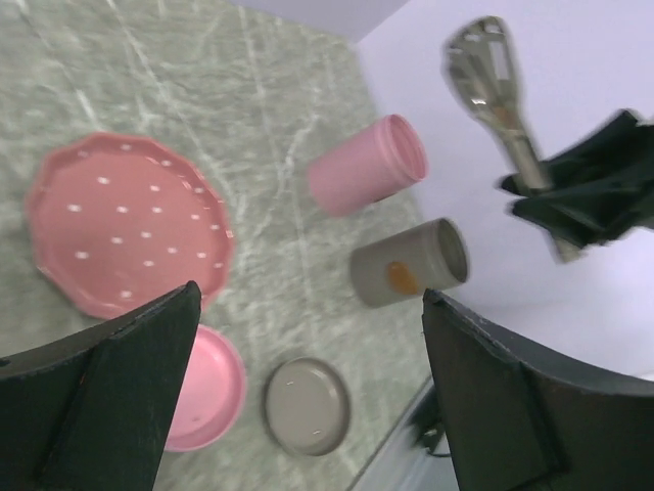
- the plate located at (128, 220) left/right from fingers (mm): 188 to the left
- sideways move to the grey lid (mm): 17 to the left
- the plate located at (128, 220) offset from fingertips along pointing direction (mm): 183
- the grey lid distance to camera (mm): 486
